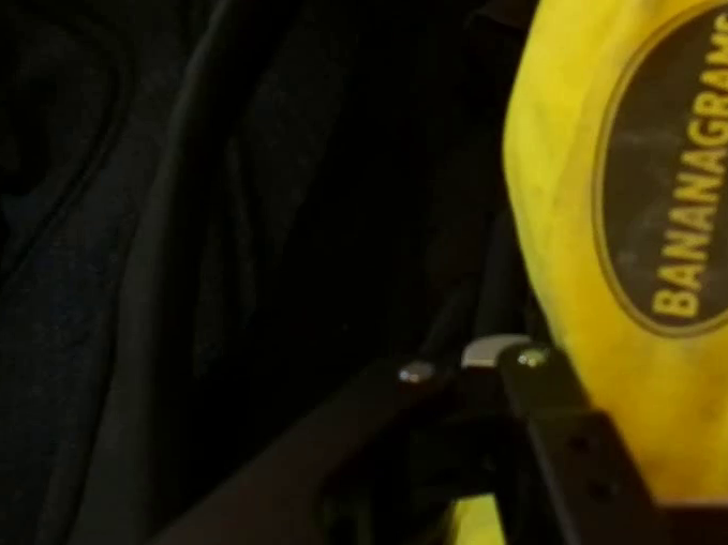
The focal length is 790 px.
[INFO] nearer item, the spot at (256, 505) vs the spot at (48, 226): spot at (256, 505)
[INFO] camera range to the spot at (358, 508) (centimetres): 10.6
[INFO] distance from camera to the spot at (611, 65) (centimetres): 11.0
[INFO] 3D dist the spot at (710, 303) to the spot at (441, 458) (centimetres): 4.6
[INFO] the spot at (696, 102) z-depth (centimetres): 10.5
